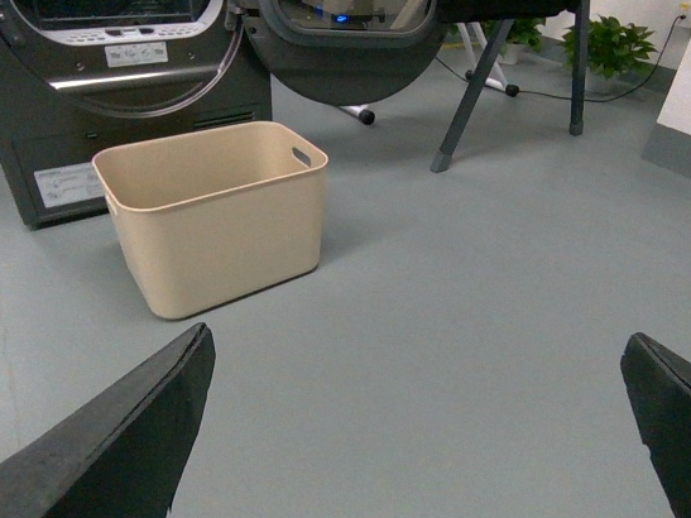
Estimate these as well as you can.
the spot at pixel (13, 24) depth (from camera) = 954mm.
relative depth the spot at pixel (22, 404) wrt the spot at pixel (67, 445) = 687mm.
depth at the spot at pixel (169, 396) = 83mm.
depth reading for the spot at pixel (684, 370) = 83mm.
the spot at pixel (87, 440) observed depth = 69mm.
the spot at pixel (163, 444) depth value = 83mm.
